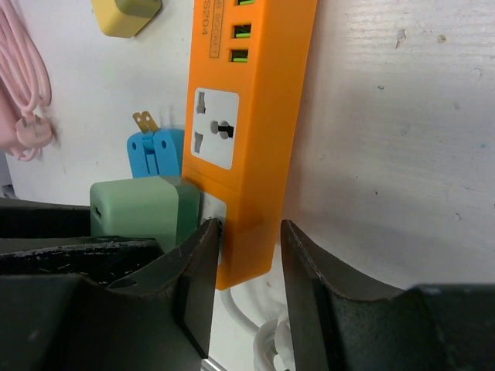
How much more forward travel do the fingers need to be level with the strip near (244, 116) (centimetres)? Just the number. 2.1
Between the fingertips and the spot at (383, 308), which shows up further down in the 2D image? The spot at (383, 308).
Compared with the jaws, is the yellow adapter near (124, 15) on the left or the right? left
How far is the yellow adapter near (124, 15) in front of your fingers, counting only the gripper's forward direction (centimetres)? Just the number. 13.1
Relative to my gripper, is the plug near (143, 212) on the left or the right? left
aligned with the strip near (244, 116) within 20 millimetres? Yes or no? No.
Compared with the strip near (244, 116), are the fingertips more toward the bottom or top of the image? Bottom.
